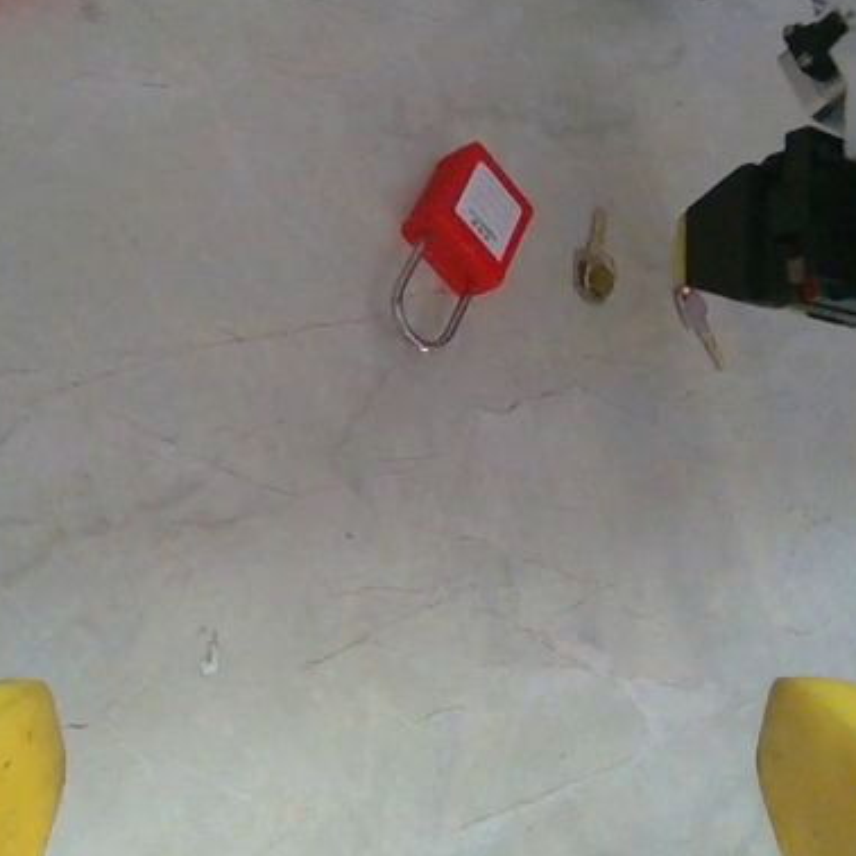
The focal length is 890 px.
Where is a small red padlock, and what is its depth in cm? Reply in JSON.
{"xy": [467, 223], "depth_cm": 32.1}
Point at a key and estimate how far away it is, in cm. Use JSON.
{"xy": [592, 263], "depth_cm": 40.4}
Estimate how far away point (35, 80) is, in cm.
23.9
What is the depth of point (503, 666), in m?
0.318
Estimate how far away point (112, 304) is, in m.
0.242
